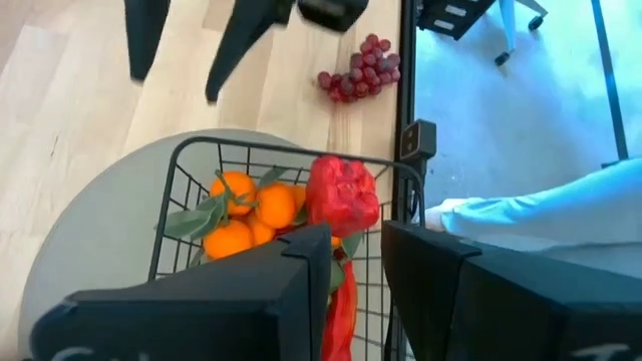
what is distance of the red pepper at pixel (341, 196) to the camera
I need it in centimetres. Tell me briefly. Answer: Depth: 27.5 cm.
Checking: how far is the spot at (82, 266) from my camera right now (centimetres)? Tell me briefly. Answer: Roughly 33.0 cm from the viewpoint.
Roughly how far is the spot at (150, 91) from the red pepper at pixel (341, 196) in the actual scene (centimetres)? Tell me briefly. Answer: Close to 28.8 cm.
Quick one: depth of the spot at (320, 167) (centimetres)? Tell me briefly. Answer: I'd estimate 28.1 cm.
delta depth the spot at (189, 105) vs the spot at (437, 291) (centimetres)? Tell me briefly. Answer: 33.3 cm, approximately.
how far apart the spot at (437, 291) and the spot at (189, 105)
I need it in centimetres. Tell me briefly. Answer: 40.5 cm
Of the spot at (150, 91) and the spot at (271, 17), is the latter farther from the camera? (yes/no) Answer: No.
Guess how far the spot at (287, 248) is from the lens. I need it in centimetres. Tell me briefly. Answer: I'd say 7.3 cm.
